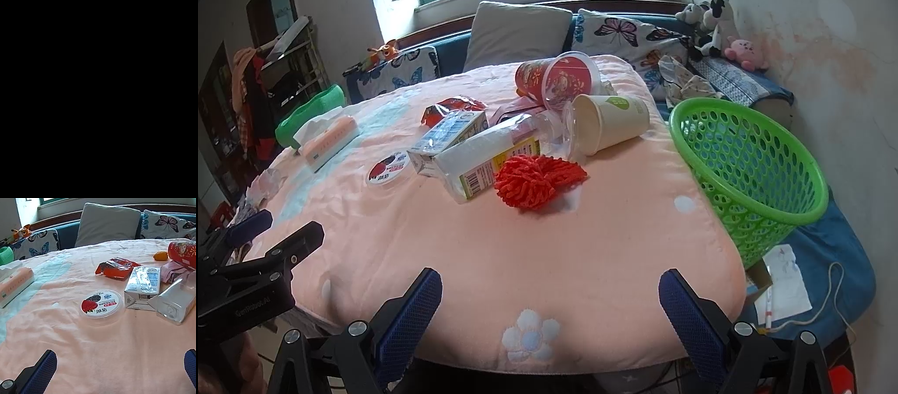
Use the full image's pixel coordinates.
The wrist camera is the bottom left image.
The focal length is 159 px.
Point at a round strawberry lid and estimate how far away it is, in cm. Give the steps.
Position in the image: (101, 305)
Endpoints: (81, 307), (121, 300)
Size in pixels = sqrt((121 - 81)^2 + (307 - 300)^2) = 41 px
True size: about 8.0 cm
Depth = focal length * true size / size in pixels = 159 * 8.0 / 41 = 31.0 cm
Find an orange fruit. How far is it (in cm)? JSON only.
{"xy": [160, 256], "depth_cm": 47.0}
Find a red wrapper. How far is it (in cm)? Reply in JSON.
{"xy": [117, 267], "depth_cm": 41.1}
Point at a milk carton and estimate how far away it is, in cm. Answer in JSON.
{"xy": [141, 288], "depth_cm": 28.5}
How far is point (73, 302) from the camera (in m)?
0.35
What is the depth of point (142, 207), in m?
1.45
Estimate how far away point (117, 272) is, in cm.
39.7
